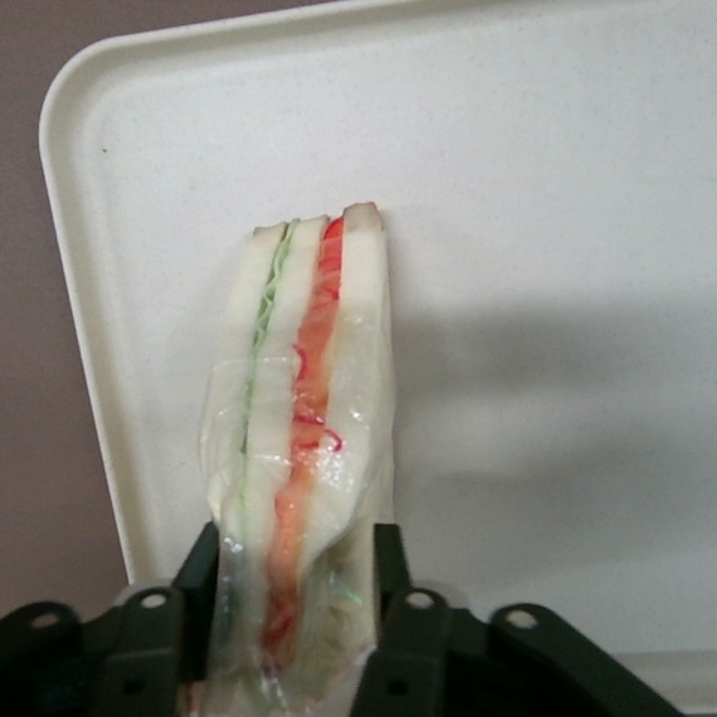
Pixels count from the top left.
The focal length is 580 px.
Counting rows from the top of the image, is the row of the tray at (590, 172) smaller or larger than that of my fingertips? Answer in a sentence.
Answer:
The row number is smaller for the tray at (590, 172).
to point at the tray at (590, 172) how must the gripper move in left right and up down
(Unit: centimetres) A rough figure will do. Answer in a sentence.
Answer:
You'd go 9 cm right and 11 cm up.
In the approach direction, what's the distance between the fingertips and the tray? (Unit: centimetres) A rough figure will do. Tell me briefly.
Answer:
Around 5 cm forward.
